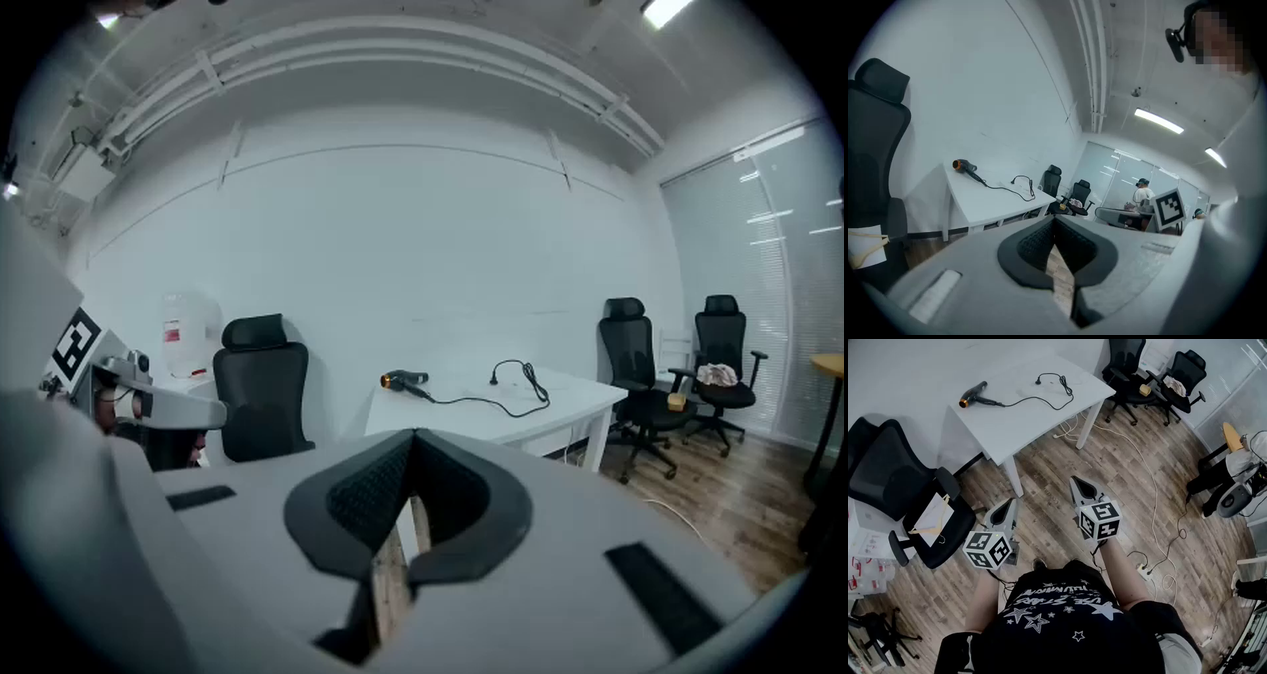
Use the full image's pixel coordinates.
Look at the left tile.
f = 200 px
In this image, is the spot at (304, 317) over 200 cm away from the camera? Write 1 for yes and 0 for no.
0
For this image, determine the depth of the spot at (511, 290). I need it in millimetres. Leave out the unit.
1093
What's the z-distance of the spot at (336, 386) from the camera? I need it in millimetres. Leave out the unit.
982
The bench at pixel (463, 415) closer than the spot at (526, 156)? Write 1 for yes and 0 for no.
1
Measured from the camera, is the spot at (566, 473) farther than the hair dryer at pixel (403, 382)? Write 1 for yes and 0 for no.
0
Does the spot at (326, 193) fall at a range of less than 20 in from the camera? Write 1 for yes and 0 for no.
0
